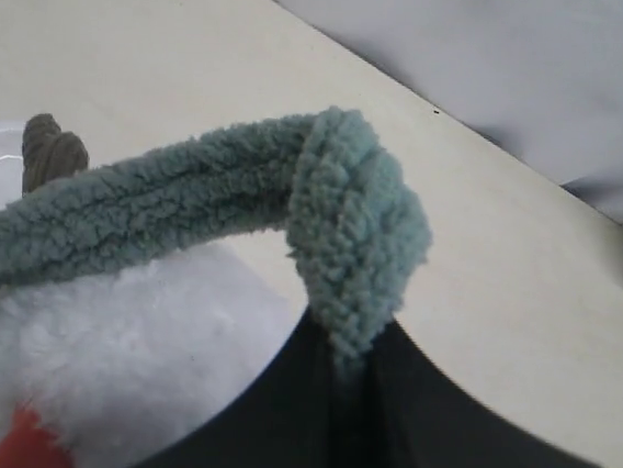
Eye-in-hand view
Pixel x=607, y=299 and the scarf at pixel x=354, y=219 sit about 26.6 inches from each other.
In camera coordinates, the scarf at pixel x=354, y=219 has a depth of 4.0 inches.
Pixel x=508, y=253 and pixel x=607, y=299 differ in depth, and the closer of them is pixel x=508, y=253.
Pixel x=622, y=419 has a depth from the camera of 24.6 inches.
